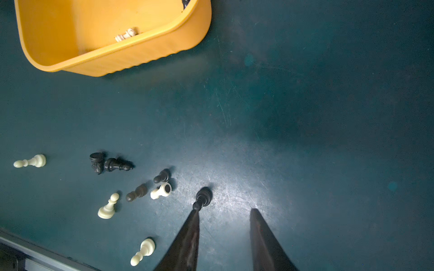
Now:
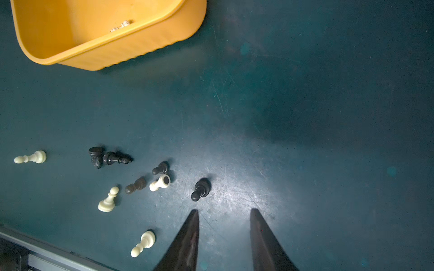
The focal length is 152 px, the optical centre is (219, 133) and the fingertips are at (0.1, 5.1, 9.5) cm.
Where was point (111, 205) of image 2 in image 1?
[111, 212]
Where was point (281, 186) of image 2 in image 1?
[283, 198]
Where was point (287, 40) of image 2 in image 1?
[290, 53]
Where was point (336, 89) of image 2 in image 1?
[338, 103]
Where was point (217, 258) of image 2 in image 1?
[217, 268]
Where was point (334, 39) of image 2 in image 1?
[337, 54]
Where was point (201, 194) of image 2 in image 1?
[202, 203]
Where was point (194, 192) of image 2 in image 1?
[196, 202]
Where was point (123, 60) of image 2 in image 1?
[127, 67]
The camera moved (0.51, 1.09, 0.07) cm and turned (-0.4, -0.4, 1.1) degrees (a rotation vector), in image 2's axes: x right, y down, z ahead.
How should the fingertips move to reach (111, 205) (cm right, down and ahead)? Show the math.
Match in image 1: (111, 212)
Lens distortion: small
Corrected for the turn = (111, 212) rotated by (0.4, 0.4, -1.1) degrees = (114, 212)
Disparity in y = 212 - 205 = 7 px, too small to triangulate
Depth ≈ 24.2 cm
Right of the camera ≈ -17.3 cm
Down from the camera ≈ 10.8 cm
Offset = (right, down, depth) - fingertips = (-17.3, 10.8, 24.2) - (0.1, 5.1, 9.5) = (-17.4, 5.7, 14.7) cm
Is that point where the fingertips would close? no
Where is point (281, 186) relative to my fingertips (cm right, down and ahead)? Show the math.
Match in image 1: (283, 198)
Lens distortion: small, but non-square pixels can throw off triangulation
Depth ≈ 19.4 cm
Right of the camera ≈ 7.9 cm
Down from the camera ≈ 6.4 cm
Offset = (right, down, depth) - fingertips = (7.9, 6.4, 19.4) - (0.1, 5.1, 9.5) = (7.8, 1.3, 9.9) cm
Is that point where the fingertips would close? no
